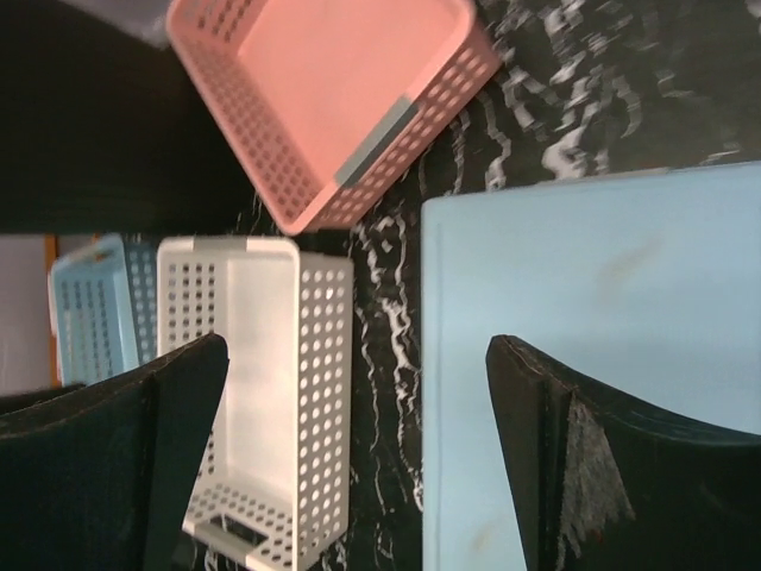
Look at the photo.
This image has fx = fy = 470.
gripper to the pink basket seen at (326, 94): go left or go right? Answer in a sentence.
The lateral correction needed for the pink basket seen at (326, 94) is to the left.

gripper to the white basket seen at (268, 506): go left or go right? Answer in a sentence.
The lateral correction needed for the white basket seen at (268, 506) is to the left.

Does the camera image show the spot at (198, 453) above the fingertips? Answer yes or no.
No.

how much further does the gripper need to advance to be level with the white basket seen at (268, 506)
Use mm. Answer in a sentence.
The axial distance from the jaws to the white basket seen at (268, 506) is 58 mm.

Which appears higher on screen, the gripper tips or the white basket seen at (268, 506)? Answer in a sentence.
In the picture, the gripper tips appear higher than the white basket seen at (268, 506).

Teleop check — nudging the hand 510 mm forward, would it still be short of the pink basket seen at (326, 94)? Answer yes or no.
no

